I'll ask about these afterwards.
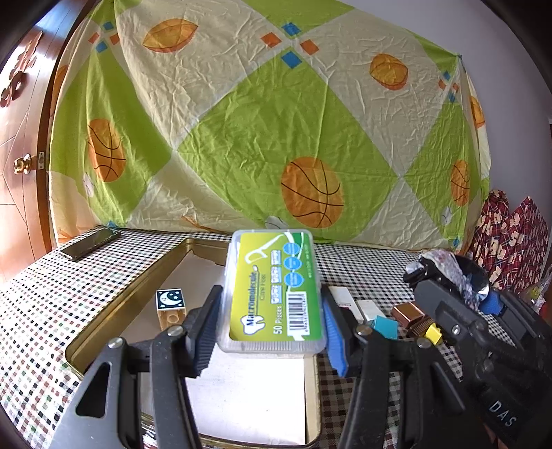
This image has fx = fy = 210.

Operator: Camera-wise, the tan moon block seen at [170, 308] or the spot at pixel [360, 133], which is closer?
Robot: the tan moon block seen at [170, 308]
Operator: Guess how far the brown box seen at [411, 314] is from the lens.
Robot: 9.7 inches
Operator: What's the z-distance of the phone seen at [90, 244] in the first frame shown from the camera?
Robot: 13.2 inches
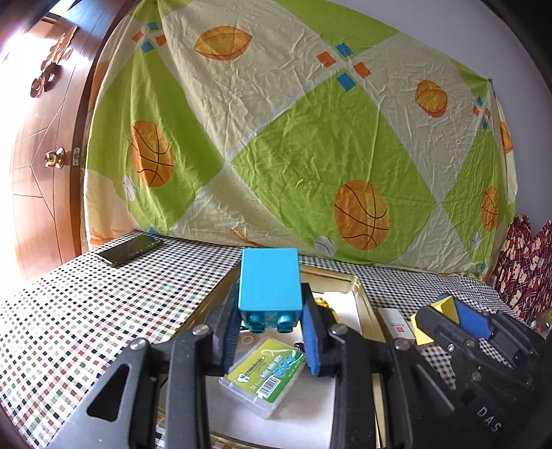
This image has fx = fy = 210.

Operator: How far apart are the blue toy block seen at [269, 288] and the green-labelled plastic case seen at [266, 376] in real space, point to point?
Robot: 3.9 inches
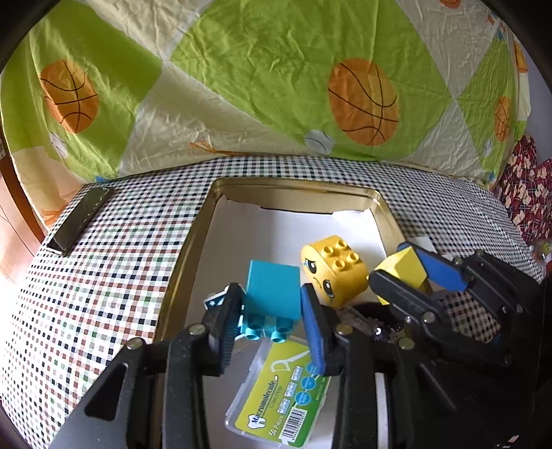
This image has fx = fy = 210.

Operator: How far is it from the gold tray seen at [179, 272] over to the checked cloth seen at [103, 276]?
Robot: 4.9 inches
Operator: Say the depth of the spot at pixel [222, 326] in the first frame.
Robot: 3.6 inches
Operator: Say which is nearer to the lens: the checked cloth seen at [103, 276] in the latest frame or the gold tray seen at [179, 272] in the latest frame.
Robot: the gold tray
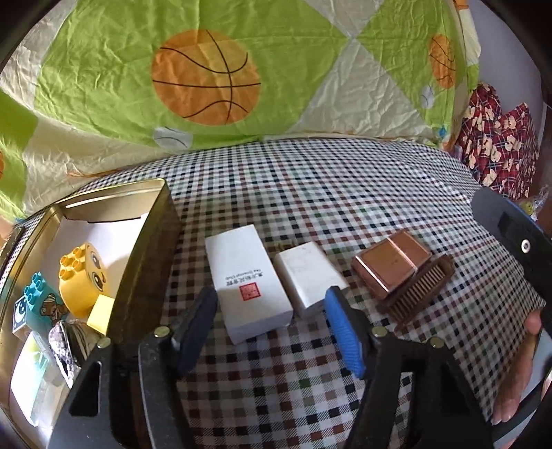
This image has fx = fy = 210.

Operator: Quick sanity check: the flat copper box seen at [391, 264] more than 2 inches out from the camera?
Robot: yes
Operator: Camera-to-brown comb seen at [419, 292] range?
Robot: 5.2 inches
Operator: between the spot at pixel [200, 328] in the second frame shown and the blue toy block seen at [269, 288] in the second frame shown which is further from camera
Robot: the blue toy block seen at [269, 288] in the second frame shown
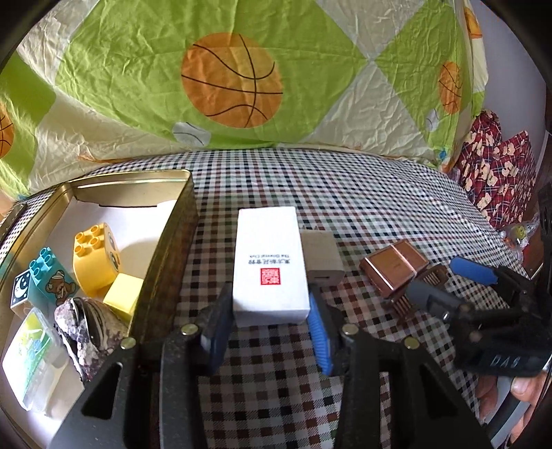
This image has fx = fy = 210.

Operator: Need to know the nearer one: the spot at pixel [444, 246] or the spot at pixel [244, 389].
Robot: the spot at pixel [244, 389]
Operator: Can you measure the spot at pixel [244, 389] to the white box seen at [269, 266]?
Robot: 3.1 inches
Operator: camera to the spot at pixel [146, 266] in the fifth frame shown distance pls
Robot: 6.2 inches
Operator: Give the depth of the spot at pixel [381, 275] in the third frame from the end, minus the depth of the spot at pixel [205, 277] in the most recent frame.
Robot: -2.0 inches
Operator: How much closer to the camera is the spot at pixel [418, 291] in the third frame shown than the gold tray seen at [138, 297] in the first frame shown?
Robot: 4.4 inches
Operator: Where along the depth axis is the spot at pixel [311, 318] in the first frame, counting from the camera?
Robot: 3.7 inches
